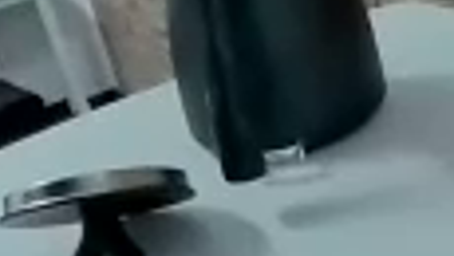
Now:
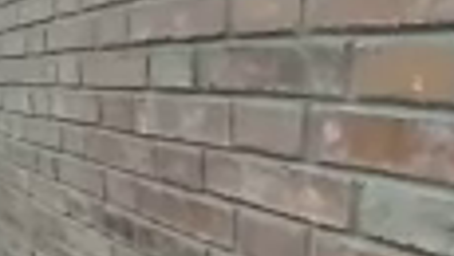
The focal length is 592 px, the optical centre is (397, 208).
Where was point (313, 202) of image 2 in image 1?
out of view
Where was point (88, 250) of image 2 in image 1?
out of view
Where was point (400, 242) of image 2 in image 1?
out of view
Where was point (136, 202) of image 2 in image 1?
out of view
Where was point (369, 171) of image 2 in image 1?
out of view
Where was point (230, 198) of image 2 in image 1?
out of view
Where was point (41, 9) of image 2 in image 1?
out of view
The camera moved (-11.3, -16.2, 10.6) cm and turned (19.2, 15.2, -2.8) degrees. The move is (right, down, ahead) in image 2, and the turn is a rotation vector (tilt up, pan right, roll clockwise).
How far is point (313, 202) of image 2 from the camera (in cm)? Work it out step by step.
Same point in image 1: out of view, so can't triangulate
Depth ≈ 54.1 cm
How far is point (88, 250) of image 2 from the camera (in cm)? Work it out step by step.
Same point in image 1: out of view, so can't triangulate
Depth ≈ 95.8 cm
